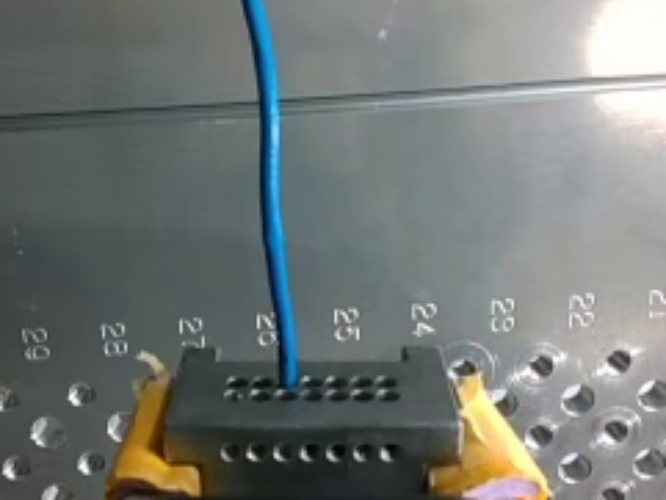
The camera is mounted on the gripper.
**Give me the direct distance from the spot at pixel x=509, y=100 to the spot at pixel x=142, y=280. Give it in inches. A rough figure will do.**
4 in

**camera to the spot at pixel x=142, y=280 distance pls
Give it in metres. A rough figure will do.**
0.21 m

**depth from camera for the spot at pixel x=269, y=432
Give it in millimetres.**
112 mm

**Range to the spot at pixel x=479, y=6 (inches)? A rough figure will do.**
8 in

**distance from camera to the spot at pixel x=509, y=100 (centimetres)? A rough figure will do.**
20 cm

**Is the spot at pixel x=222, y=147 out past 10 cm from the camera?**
yes

